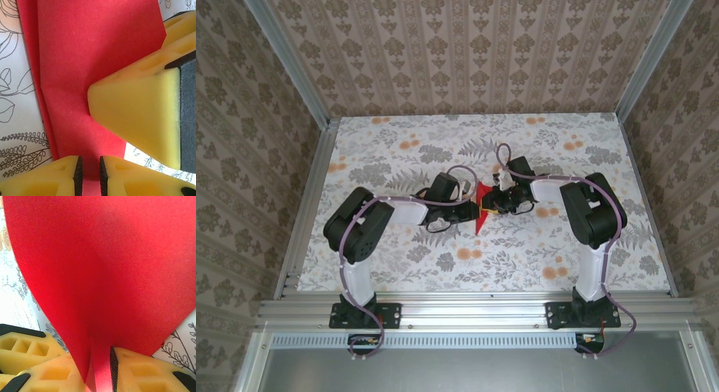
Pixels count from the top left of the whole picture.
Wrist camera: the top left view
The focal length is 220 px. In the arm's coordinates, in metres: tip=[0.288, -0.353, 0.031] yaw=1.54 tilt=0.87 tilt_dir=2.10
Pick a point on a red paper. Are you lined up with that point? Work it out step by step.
Red paper: pixel (91, 32)
Going straight down, the gripper lands at: (85, 162)
Error right in the image ≈ -0.005 m (measured in the arm's xy plane; from this camera angle, the point appears right of the landing spot)
Error up in the image ≈ 0.054 m
Image right, in the arm's axes = (cos(yaw), sin(yaw)) = (cos(1.54), sin(1.54)) = (0.031, 1.000)
Image up, in the arm's axes = (-sin(yaw), cos(yaw)) = (-1.000, 0.031)
Move = error right × image right + error up × image up = -0.005 × (0.031, 1.000) + 0.054 × (-1.000, 0.031) = (-0.054, -0.003) m
New position = tip + move = (0.288, -0.353) + (-0.054, -0.003) = (0.234, -0.356) m
Distance to move = √((-0.054)² + (-0.003)²) = 0.054 m
Lined up (within 0.02 m)? 0.054 ≥ 0.02, so no
